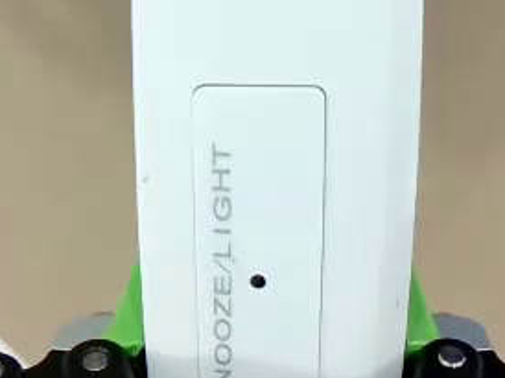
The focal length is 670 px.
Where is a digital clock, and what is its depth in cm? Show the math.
Location: (277, 109)
Edge pixels: (139, 192), (415, 192)
Apparent span = 415 − 139 = 276 px
True span ≈ 4.4 cm
Distance = focal length × true span ÷ apparent span = 670 × 4.4 ÷ 276 = 10.7 cm
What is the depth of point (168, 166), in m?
0.10
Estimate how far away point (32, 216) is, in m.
0.40
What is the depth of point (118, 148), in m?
0.39
